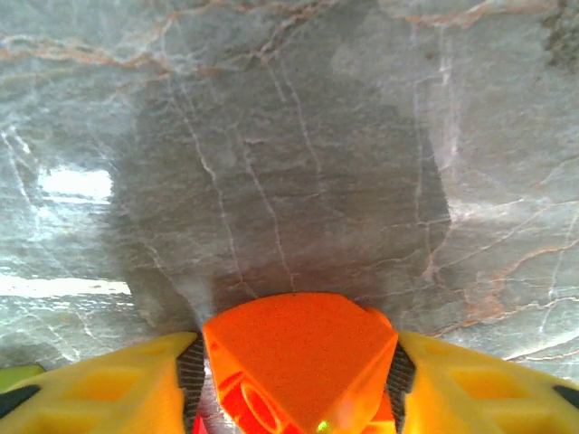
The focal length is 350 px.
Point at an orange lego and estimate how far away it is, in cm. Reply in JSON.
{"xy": [286, 377], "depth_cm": 6.9}
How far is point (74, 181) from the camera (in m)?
0.065
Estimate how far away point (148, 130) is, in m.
0.060
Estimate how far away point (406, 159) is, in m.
0.066
